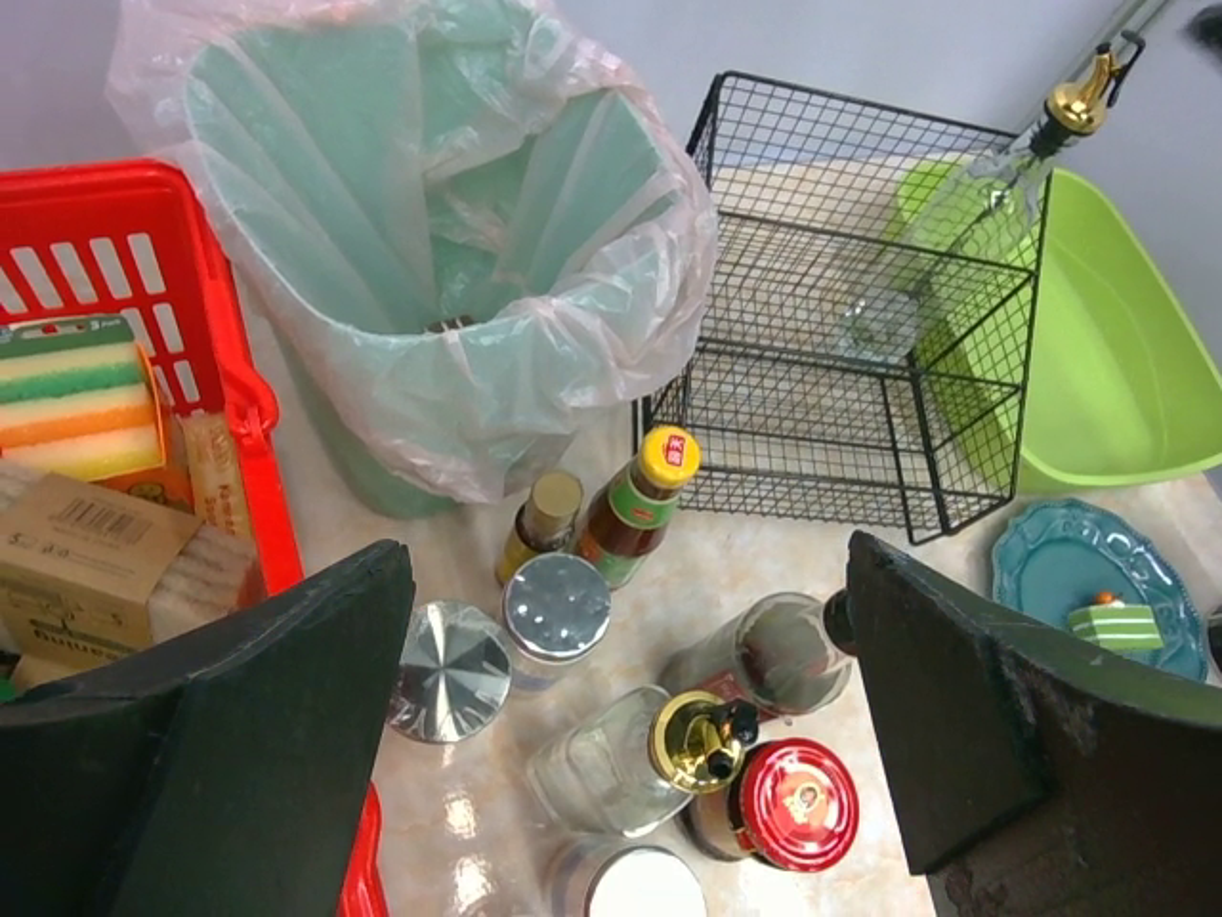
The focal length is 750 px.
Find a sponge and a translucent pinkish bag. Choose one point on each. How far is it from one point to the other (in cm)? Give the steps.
Sponge: at (75, 392), depth ≈ 38.9 cm
Translucent pinkish bag: at (650, 251), depth ≈ 35.9 cm
Offset in the image plane ≈ 30.9 cm
Depth offset = 38.9 - 35.9 = 3.0 cm
Straight-line distance = √(offset in the image plane² + depth offset²) = √(30.9² + 3.0²) = 31.0 cm
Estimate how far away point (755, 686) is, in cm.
39.0
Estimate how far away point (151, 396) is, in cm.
40.4
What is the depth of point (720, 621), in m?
0.569
